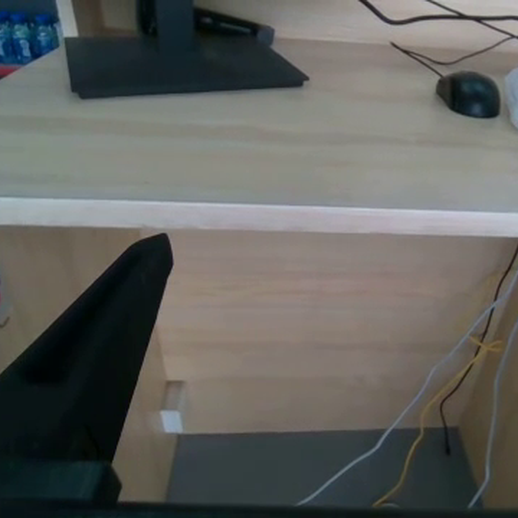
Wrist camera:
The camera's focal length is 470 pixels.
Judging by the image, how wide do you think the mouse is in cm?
6.0
